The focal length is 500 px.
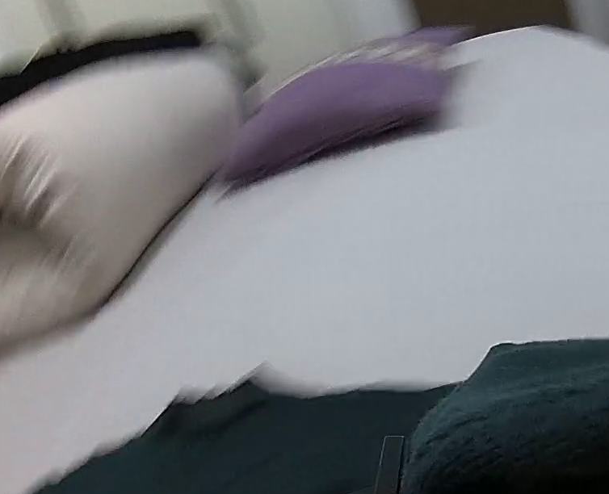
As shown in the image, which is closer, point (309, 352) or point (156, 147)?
point (309, 352)

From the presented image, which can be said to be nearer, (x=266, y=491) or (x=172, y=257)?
(x=266, y=491)

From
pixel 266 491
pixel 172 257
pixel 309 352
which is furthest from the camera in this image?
pixel 172 257

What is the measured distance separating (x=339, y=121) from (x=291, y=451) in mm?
582

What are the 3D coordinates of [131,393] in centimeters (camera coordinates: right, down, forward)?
(-18.3, 13.8, 47.4)

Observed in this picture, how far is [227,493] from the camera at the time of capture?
0.960 ft

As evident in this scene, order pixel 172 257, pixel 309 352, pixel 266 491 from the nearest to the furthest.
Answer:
pixel 266 491
pixel 309 352
pixel 172 257

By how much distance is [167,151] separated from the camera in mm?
979

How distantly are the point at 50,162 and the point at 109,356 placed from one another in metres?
0.356

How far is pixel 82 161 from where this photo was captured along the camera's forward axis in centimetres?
78.0

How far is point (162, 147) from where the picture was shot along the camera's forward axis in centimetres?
96.6

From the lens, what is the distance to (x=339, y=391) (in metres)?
0.331

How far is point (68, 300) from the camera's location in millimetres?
706

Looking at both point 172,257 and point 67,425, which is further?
point 172,257

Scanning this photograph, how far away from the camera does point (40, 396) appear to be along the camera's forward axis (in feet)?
1.899

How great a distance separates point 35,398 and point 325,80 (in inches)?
26.54

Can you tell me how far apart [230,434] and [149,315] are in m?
0.312

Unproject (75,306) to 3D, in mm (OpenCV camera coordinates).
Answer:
(-366, 73, 725)

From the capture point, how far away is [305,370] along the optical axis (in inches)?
14.79

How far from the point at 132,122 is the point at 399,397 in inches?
32.14

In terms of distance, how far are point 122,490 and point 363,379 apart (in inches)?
8.49

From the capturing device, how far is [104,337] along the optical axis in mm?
625

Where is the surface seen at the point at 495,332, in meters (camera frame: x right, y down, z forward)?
(0.129, 0.057, 0.315)
